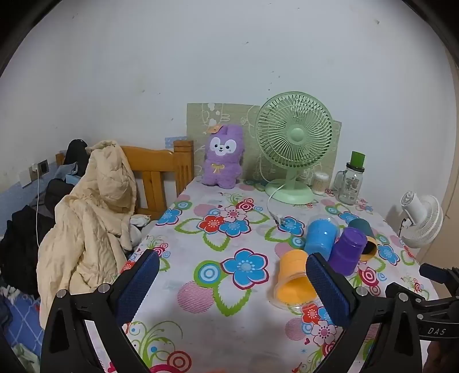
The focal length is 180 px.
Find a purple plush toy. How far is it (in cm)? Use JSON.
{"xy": [225, 145], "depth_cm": 56.1}
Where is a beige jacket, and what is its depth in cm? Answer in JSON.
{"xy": [86, 220], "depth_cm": 34.1}
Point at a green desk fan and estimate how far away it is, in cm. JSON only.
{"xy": [294, 123], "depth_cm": 38.6}
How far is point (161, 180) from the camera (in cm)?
70.2
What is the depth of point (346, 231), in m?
0.263
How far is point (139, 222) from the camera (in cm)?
63.6
